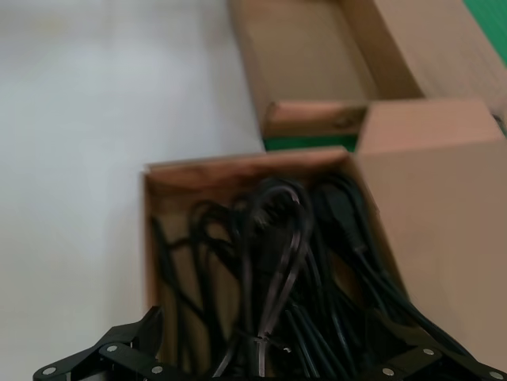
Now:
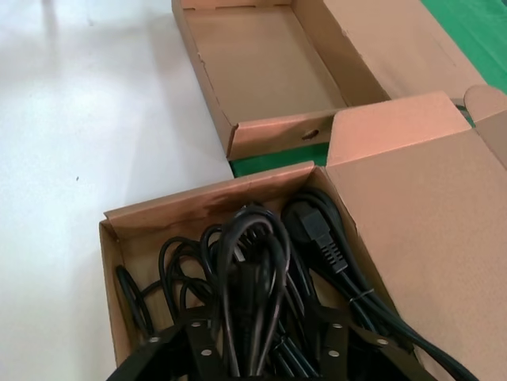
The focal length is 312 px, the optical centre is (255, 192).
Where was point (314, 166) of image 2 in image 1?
[344, 151]
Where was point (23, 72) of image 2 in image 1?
[80, 30]
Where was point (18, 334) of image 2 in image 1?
[56, 265]
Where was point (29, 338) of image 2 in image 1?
[65, 270]
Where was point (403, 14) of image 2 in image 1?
[449, 19]
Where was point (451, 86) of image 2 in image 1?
[488, 95]
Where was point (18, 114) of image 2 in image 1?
[72, 68]
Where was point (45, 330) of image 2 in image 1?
[79, 265]
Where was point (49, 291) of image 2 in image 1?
[86, 232]
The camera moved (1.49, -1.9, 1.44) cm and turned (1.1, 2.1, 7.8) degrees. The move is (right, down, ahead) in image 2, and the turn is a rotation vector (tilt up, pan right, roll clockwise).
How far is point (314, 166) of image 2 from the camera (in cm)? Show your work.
Match in image 1: (344, 151)
Lens distortion: small
Corrected for the turn = (344, 151) rotated by (-1.1, -2.1, -7.8) degrees = (326, 147)
Parallax in y = 147 - 166 = -19 px
Pixels from centre = 147 - 192 = -45 px
Depth = (focal length * move down - pixels from centre * move ahead) / parallax = (312 * (-1.9) - (-45) * 1.44) / (-19) = (-592.8 - (-64.8)) / (-19) = -528 / (-19) = 27.8 cm
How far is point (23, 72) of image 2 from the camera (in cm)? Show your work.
Match in image 1: (80, 30)
Lens distortion: small
Corrected for the turn = (80, 30) rotated by (-1.1, -2.1, -7.8) degrees = (46, 60)
Parallax in x = 46 - 23 = 23 px
Pixels from centre = 46 - 255 = -209 px
Depth = (focal length * move right - pixels from centre * move ahead) / parallax = (312 * 1.49 - (-209) * 1.44) / 23 = (464.88 - (-300.96)) / 23 = 765.84 / 23 = 33.3 cm
